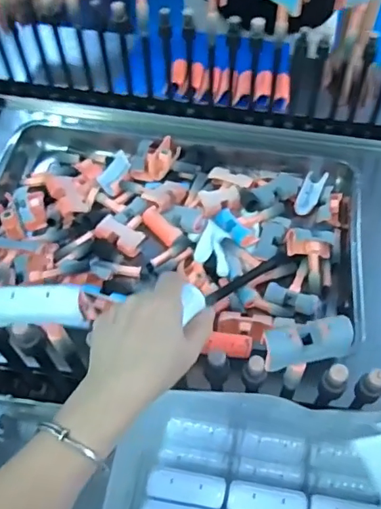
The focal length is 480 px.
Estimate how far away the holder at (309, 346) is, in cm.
40.5
